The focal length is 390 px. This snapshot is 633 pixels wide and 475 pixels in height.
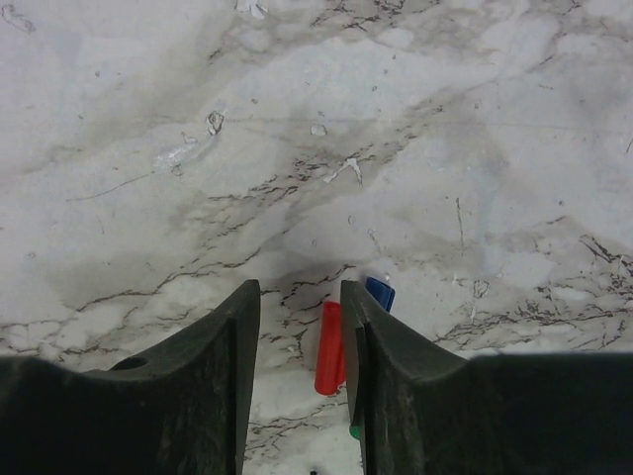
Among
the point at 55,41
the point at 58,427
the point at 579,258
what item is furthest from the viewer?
the point at 579,258

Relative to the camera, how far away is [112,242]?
16.4 cm

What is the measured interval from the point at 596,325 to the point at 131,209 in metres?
0.220

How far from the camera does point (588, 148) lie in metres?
0.165

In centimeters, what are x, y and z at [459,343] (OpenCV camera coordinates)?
(6.7, 5.0, 18.4)

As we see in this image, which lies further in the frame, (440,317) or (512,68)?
(440,317)

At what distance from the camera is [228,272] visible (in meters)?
0.170

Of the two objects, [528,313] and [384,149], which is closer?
[384,149]

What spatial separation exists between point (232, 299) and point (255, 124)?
0.074 meters

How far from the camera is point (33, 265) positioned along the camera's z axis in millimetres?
164

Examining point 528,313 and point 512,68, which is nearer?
point 512,68

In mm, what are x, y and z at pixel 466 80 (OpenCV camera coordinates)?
(60, -64, 156)

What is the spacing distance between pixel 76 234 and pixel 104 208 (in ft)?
0.055

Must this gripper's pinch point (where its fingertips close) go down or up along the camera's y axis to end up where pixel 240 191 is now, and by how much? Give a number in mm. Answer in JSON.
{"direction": "up", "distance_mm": 38}

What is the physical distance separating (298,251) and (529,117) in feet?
0.368

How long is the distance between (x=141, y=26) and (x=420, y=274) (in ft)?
0.494

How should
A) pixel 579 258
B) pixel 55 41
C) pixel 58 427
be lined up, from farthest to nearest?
pixel 579 258
pixel 55 41
pixel 58 427

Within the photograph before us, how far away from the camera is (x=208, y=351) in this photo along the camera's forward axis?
8.1 cm

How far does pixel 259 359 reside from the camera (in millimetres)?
180

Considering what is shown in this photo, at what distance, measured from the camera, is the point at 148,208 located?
161 millimetres

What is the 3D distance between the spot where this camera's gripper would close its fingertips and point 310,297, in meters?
0.027

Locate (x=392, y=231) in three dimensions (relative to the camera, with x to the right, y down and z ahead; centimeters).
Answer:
(3.2, -0.4, 16.9)

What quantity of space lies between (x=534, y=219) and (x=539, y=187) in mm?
14

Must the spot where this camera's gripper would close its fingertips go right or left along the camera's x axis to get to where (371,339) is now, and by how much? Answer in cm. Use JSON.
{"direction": "right", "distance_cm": 1.9}

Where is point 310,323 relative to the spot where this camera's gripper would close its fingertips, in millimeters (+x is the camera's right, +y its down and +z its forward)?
(3, 20, 28)

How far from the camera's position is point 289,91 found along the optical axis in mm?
153

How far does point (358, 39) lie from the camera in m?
0.150
